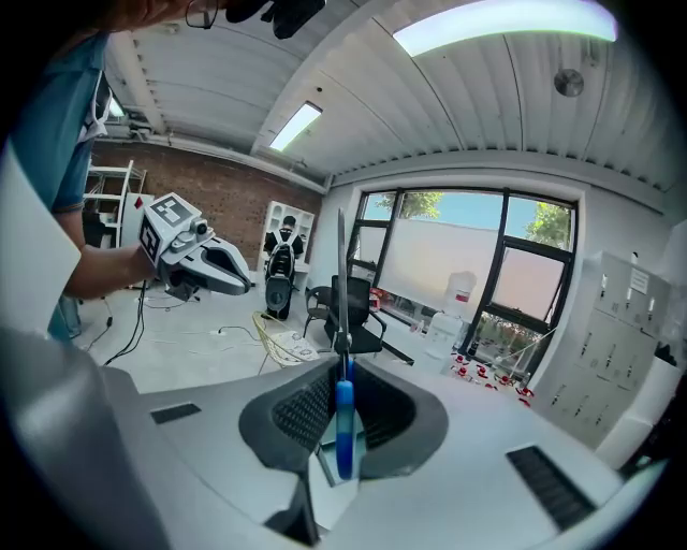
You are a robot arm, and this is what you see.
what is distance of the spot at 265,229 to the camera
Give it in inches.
140.4 in
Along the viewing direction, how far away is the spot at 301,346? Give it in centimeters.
132.4 cm
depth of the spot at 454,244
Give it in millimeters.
2296 mm
